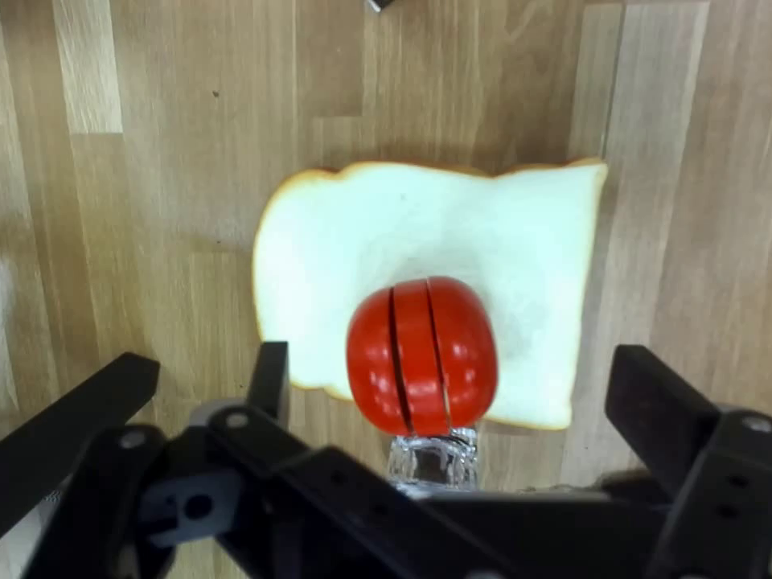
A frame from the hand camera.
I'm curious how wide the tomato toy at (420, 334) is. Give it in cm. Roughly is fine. 5
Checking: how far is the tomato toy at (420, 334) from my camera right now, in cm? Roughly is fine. 18
